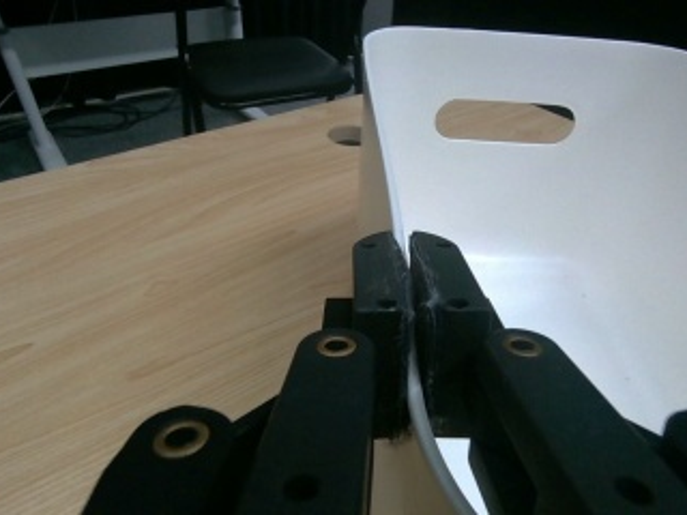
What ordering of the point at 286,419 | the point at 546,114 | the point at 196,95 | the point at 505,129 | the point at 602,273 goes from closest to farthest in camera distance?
the point at 286,419, the point at 602,273, the point at 505,129, the point at 546,114, the point at 196,95

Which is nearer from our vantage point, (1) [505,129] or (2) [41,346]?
(2) [41,346]

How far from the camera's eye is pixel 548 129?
0.515m

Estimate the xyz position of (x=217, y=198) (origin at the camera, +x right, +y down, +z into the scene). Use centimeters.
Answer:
(-10.1, -4.8, 38.1)

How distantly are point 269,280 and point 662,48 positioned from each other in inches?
10.35

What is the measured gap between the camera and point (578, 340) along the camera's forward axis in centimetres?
26.7

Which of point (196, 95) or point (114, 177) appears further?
point (196, 95)

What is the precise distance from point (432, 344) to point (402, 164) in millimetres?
216

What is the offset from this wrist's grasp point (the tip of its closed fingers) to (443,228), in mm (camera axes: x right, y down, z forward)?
(53, -27, 193)

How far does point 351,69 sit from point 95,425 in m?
1.154

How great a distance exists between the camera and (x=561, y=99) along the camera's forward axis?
0.264 m

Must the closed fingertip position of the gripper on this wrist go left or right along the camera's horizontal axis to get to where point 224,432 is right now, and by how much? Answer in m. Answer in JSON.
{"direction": "left", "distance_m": 0.028}

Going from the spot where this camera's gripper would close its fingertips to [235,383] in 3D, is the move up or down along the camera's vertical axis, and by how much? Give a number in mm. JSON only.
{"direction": "down", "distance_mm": 58}

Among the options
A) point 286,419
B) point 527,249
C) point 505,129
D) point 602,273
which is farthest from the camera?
point 505,129

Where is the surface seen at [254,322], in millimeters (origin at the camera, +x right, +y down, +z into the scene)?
(-53, 39, 279)

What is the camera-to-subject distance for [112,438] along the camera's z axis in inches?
8.65

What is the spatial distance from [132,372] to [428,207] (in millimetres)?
196

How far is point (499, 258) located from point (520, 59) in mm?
127

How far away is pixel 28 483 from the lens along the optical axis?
20.3 cm

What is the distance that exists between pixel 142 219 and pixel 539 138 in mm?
403

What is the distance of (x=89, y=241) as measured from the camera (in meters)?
0.333

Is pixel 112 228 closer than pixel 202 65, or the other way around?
pixel 112 228

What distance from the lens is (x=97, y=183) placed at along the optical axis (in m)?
0.392

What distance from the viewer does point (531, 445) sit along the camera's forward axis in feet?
0.182

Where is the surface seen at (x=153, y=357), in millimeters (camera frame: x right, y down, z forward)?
(-103, 55, 257)

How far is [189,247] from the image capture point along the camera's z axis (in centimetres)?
33.1

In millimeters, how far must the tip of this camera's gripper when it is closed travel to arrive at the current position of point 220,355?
173
